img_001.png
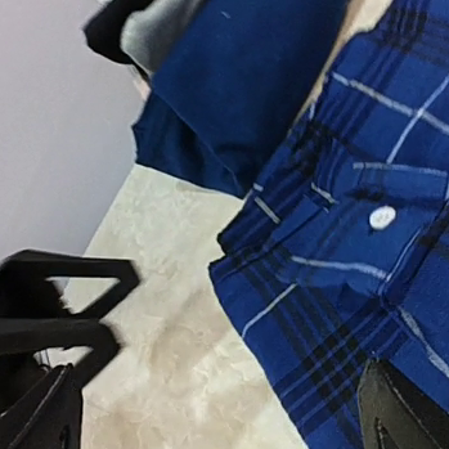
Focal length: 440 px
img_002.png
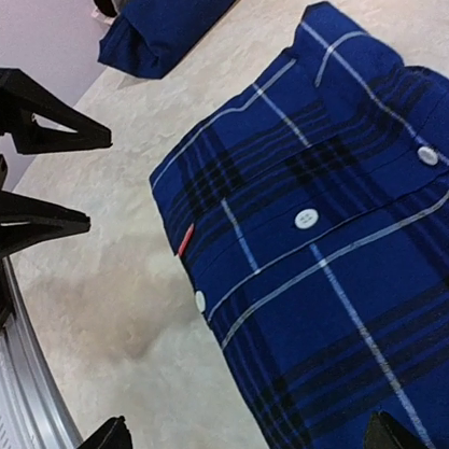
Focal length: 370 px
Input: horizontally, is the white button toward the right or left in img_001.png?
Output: right
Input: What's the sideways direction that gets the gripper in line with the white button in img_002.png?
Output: right
